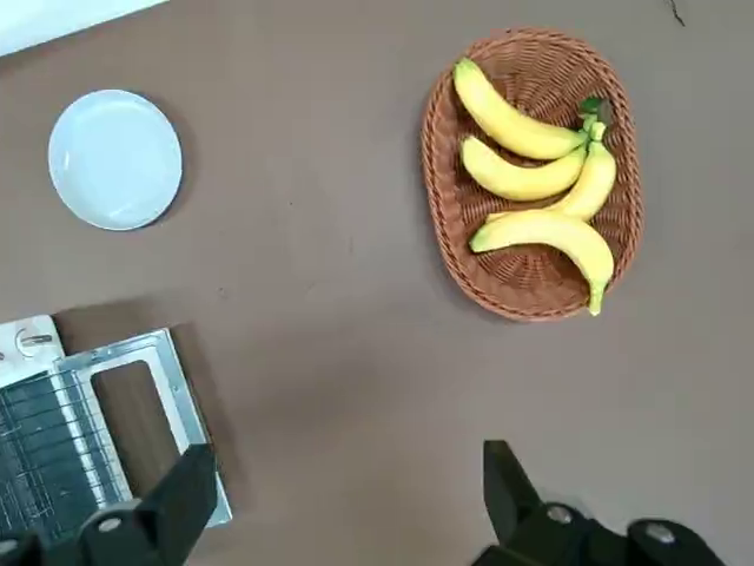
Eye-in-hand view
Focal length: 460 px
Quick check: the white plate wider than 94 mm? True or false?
True
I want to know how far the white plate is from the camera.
622 mm
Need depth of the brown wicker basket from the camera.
597 mm
